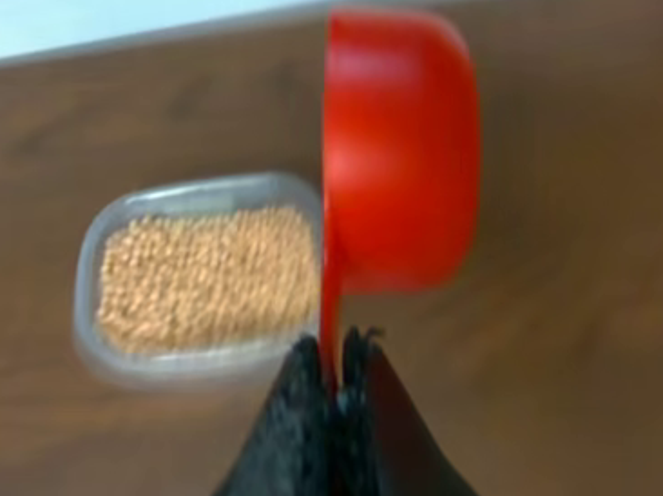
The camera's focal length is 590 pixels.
Give the two-axis move, ignoring depth, that centers the gripper on the scoop at (403, 122). I need it in metres. Use a full sentence.
Centering the claw on the scoop at (403, 122) means moving it 0.014 meters right and 0.039 meters up.
Along the approach vector, what's the offset from the TCP to the scoop at (403, 122) in metres? Use a full sentence.
The forward offset of the scoop at (403, 122) from the gripper's fingertips along the gripper's axis is 0.023 meters.
